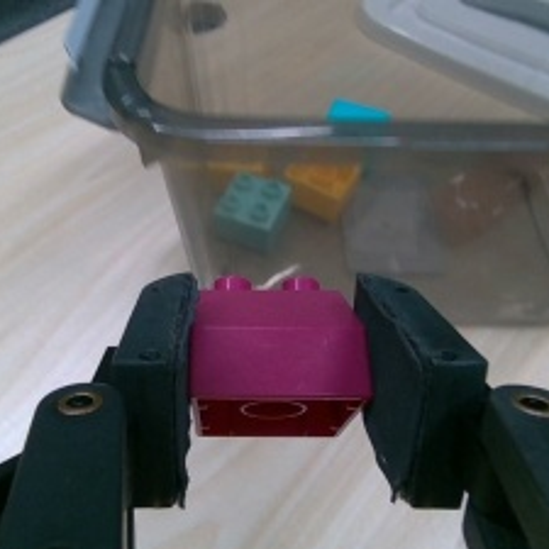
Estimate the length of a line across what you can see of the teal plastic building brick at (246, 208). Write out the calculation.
Actual size ≈ 2.3 cm
Opposite edges: (221, 200), (283, 221)
Size in pixels = √((283 - 221)² + (221 - 200)²) = 65 px
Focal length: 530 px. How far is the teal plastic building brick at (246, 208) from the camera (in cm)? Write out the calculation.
Distance from the camera = focal length · actual size / size in pixels = 530 · 2.3 / 65 = 18.8 cm
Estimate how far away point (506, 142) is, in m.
0.14
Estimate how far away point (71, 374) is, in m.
0.25
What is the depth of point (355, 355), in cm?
9.4
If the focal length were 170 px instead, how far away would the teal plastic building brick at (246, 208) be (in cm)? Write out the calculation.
Distance from the camera = focal length · actual size / size in pixels = 170 · 2.3 / 65 = 6.0 cm
